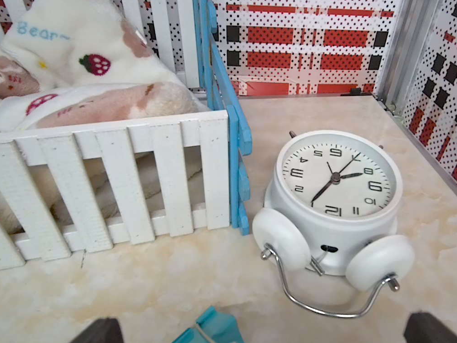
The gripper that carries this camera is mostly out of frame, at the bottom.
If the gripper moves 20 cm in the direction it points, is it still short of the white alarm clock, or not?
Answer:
no
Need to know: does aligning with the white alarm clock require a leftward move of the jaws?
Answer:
no
